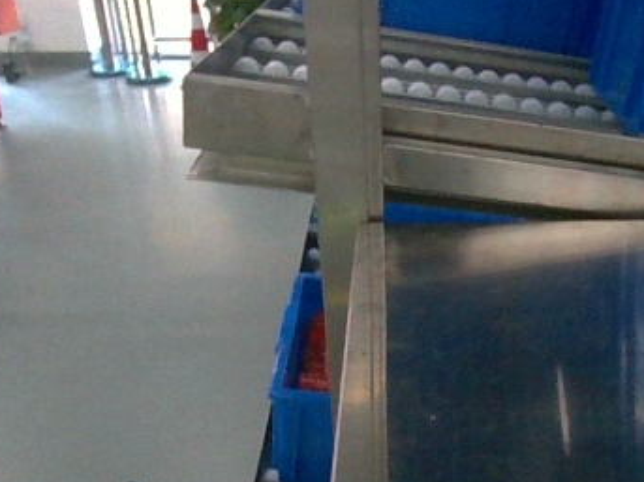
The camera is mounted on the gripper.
the spot at (x=429, y=462) vs the spot at (x=639, y=186) nearer	spot at (x=429, y=462)
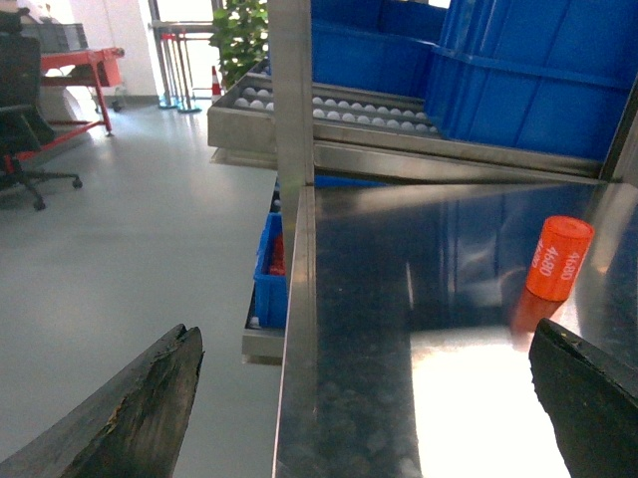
the spot at (x=565, y=363) vs the spot at (x=495, y=155) nearer	spot at (x=565, y=363)
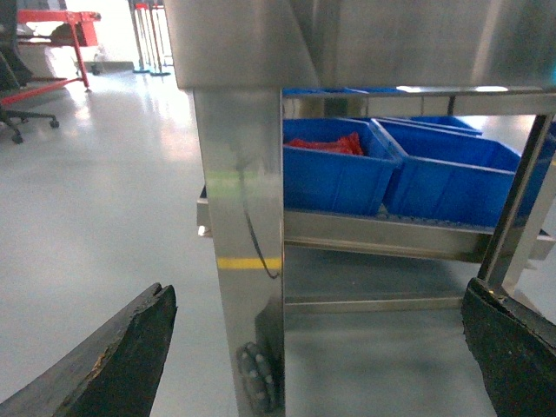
the spot at (x=139, y=341) vs the spot at (x=543, y=218) nearer	spot at (x=139, y=341)
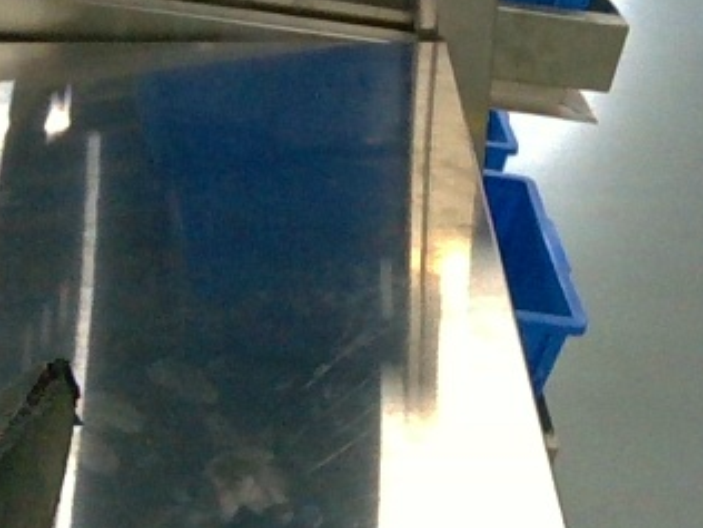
the spot at (x=194, y=431) vs the spot at (x=63, y=422) nearer	spot at (x=63, y=422)
